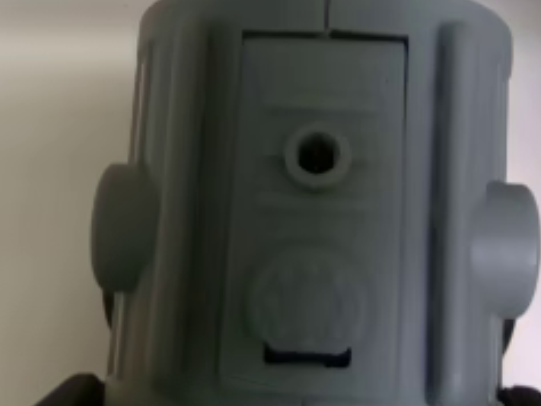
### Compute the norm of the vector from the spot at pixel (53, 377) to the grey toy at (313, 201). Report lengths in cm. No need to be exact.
12

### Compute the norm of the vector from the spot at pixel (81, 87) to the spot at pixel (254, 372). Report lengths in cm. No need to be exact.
15

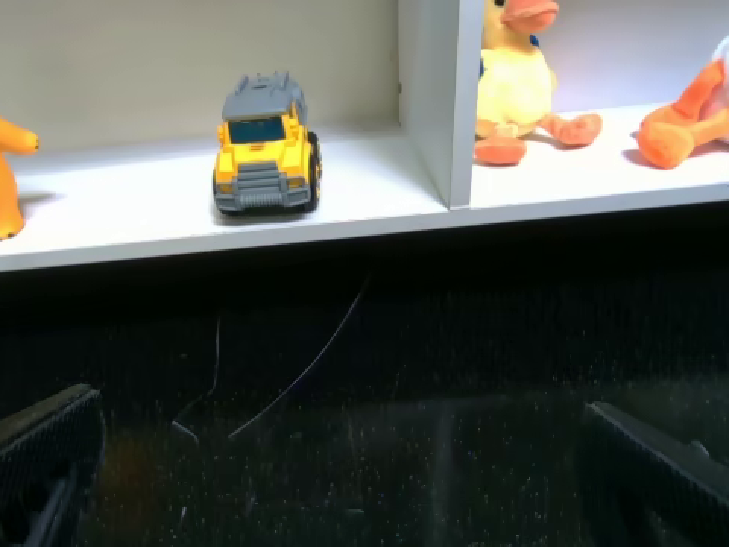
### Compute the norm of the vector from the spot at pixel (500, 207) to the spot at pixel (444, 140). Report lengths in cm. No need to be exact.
5

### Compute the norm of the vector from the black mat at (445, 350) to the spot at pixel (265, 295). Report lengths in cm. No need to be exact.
15

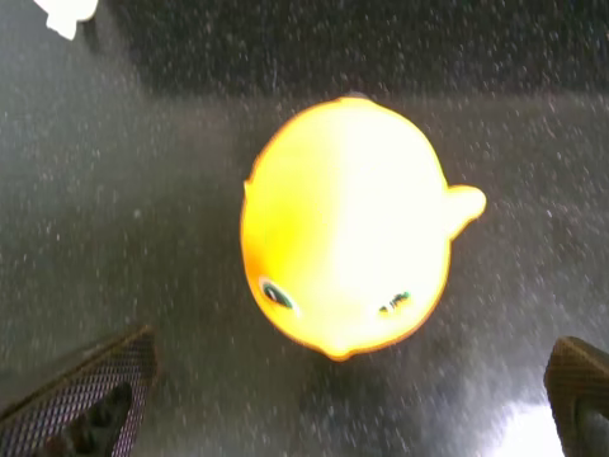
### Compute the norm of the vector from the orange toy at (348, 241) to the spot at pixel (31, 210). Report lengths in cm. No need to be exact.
26

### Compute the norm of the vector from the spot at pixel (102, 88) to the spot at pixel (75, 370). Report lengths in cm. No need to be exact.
27

